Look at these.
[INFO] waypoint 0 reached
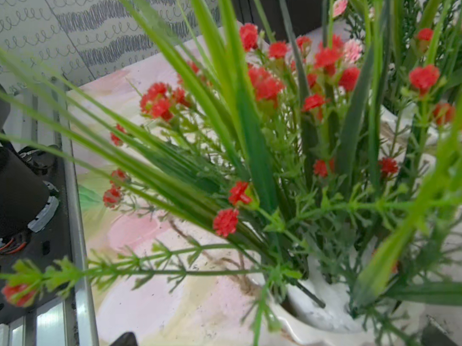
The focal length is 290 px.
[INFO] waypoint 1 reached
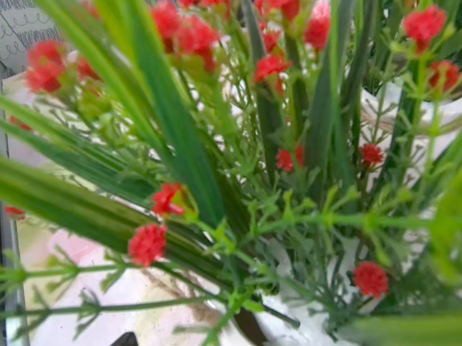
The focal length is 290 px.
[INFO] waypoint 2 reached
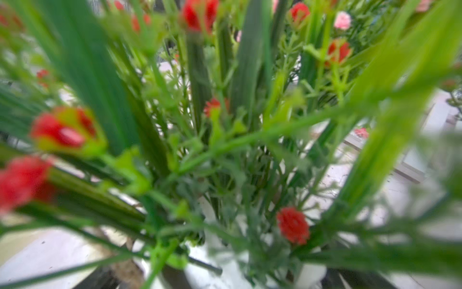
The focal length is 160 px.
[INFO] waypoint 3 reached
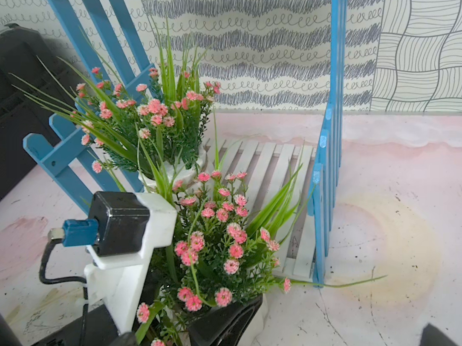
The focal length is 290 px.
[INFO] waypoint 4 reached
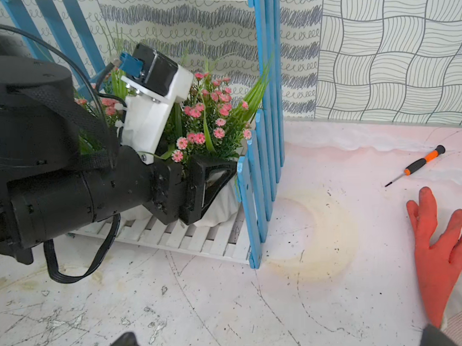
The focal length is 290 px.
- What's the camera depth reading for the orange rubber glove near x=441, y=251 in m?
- About 0.313 meters
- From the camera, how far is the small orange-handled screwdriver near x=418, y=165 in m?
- About 0.442 meters
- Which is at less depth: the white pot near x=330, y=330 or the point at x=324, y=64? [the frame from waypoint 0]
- The point at x=324, y=64
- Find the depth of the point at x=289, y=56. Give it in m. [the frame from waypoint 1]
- About 0.065 meters
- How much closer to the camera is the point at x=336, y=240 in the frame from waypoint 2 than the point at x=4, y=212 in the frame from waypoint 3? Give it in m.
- 0.472 meters
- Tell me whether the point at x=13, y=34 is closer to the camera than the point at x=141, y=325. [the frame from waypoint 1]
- No
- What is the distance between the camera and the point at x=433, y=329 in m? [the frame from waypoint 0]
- About 0.077 meters
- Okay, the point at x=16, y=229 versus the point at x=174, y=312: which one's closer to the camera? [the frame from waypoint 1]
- The point at x=174, y=312
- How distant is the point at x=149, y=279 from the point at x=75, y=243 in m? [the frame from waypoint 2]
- About 0.113 meters
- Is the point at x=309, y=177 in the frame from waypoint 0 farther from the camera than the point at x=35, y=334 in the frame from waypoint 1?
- No
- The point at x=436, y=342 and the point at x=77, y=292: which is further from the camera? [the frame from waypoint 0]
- The point at x=77, y=292
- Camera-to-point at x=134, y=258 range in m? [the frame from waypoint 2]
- About 0.081 meters
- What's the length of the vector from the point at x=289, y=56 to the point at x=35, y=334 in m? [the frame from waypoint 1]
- About 0.230 meters
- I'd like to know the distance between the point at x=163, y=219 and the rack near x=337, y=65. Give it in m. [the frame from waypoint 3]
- About 0.205 meters
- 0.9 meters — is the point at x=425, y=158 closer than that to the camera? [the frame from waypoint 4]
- Yes
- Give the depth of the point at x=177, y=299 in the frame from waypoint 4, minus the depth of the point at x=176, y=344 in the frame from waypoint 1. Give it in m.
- 0.192 meters
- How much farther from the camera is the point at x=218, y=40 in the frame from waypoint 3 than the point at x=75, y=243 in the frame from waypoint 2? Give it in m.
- 0.408 meters
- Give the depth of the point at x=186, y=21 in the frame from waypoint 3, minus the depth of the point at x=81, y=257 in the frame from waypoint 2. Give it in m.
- 0.414 meters
